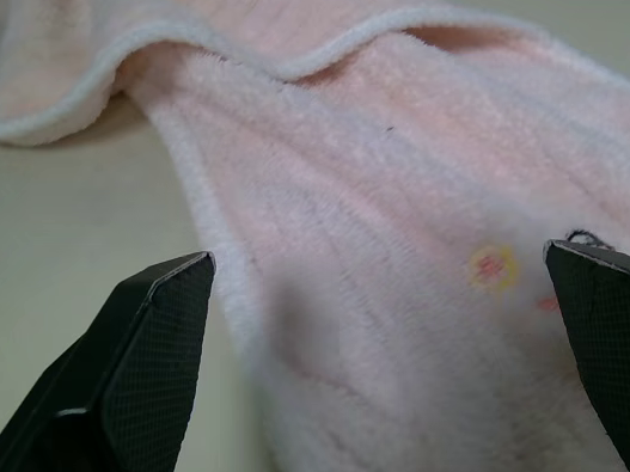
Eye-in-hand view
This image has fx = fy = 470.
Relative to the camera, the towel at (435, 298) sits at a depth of 131 mm.
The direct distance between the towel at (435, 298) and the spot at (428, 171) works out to 42 mm.
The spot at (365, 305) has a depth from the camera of 131 mm.
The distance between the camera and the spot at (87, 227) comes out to 160 mm.
